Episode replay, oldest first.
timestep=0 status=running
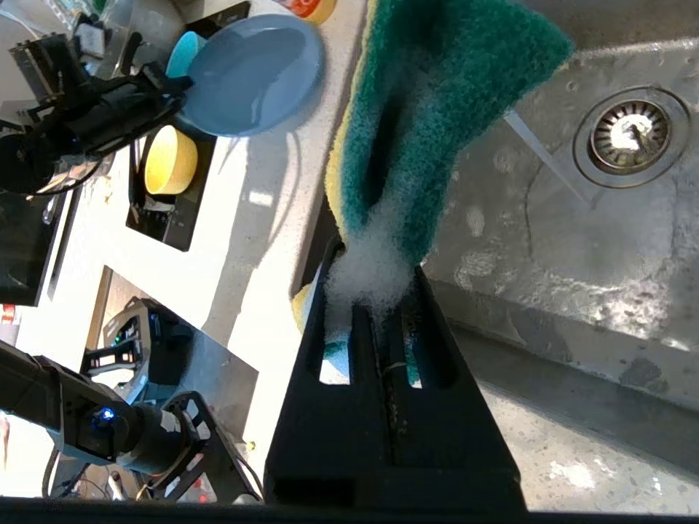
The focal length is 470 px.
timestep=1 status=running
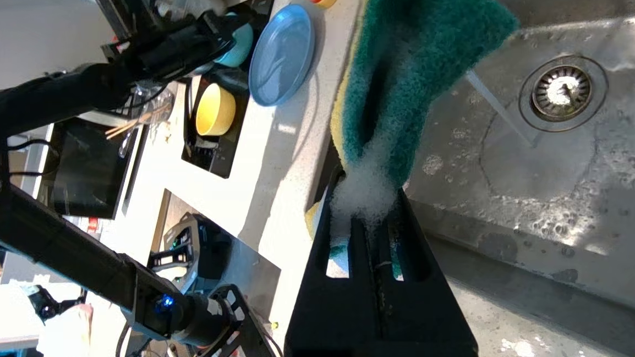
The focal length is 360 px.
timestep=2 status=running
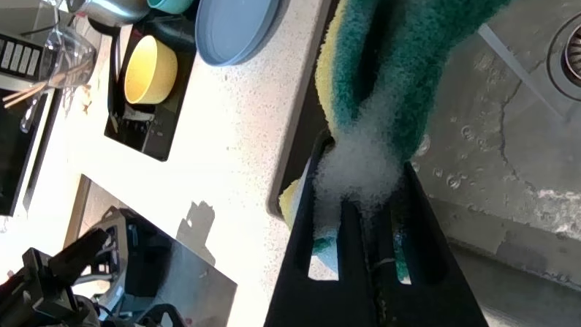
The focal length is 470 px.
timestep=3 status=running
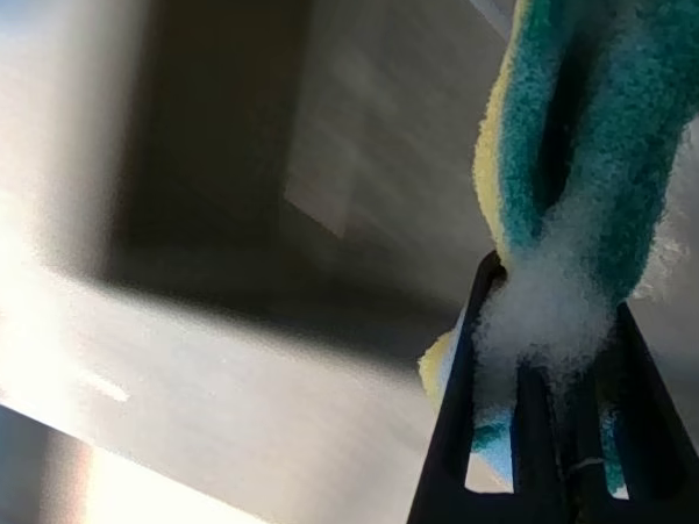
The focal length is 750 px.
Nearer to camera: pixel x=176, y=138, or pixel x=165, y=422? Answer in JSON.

{"result": "pixel x=165, y=422"}

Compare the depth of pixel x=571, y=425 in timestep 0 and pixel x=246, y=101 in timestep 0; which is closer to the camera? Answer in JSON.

{"result": "pixel x=571, y=425 in timestep 0"}

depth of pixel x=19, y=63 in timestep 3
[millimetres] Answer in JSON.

{"result_mm": 624}

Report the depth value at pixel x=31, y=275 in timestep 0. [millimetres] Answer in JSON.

{"result_mm": 1302}

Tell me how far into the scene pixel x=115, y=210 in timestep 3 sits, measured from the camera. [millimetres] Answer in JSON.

{"result_mm": 556}

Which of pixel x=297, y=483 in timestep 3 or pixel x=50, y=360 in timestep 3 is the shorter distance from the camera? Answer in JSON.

{"result": "pixel x=297, y=483 in timestep 3"}

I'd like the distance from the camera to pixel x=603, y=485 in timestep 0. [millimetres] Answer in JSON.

{"result_mm": 329}

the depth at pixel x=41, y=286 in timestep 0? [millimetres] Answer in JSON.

{"result_mm": 1327}

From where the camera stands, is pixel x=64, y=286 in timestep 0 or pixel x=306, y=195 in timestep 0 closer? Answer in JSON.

{"result": "pixel x=306, y=195 in timestep 0"}

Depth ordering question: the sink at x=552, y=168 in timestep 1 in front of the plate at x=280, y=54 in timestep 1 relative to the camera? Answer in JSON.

{"result": true}

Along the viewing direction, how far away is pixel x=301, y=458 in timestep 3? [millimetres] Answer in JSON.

{"result_mm": 429}

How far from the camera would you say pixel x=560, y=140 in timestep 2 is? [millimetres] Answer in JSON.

{"result_mm": 539}

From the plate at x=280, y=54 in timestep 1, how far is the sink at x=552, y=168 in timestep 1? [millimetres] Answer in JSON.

{"result_mm": 532}

